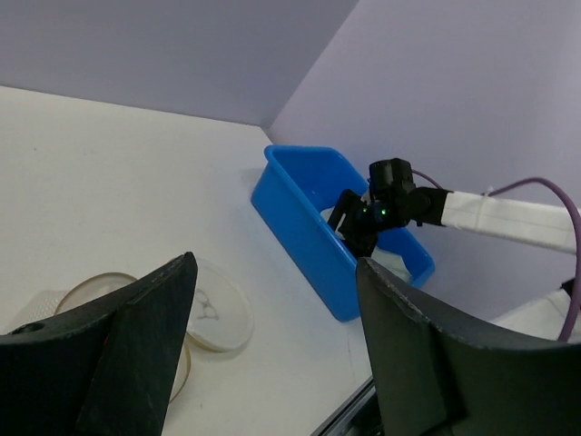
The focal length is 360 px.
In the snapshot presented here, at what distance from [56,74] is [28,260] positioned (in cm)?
37.4

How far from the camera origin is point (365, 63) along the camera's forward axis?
34.85 inches

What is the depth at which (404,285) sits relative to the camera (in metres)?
0.108

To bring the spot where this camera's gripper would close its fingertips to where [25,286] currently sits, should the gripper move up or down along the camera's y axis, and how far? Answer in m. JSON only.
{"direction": "down", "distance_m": 0.058}

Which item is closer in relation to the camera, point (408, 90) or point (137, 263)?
point (137, 263)

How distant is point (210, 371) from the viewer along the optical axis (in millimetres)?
467

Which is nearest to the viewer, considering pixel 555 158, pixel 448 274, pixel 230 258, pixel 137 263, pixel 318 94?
pixel 137 263

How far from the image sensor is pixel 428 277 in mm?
766

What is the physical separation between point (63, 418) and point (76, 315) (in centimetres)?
2.3

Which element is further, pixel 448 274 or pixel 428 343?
pixel 448 274

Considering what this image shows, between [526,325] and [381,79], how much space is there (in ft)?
2.081

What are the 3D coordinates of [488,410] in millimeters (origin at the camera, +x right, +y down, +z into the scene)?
(32, 30, 56)

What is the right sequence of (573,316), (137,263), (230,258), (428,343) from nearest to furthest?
(428,343) → (573,316) → (137,263) → (230,258)

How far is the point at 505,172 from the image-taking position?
28.53 inches

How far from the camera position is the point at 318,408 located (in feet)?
1.737

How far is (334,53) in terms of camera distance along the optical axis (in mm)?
933

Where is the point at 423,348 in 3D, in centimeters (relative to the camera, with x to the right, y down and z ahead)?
(2.9, 2.7, 7.5)

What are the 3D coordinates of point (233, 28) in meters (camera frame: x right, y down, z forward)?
(-0.117, -0.404, 0.743)

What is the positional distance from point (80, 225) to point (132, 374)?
1.558 ft

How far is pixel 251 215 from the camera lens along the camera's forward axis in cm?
74.1

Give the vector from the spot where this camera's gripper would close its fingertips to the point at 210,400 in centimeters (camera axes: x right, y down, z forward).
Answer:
(-9.3, 20.8, 29.4)

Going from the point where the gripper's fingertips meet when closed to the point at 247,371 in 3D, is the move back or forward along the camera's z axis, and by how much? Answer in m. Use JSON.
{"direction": "forward", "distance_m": 0.351}

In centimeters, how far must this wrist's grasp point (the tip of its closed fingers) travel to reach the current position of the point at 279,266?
54.5

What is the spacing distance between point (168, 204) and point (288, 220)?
226mm

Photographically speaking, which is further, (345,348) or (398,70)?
(398,70)

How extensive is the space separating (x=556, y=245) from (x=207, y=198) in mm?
561

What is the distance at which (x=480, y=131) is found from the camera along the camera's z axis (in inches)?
29.31
